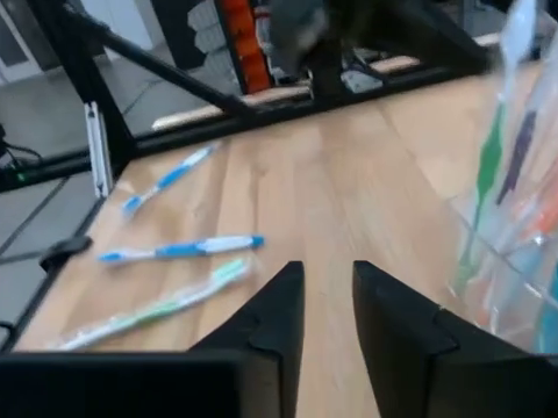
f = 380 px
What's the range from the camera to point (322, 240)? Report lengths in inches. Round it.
14 inches
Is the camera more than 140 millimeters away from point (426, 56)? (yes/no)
yes
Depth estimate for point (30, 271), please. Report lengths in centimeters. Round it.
202 centimeters
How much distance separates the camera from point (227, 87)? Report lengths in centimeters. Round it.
264 centimeters
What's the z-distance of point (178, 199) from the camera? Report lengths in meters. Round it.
0.50 meters
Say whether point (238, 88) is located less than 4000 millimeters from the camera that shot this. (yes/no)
yes
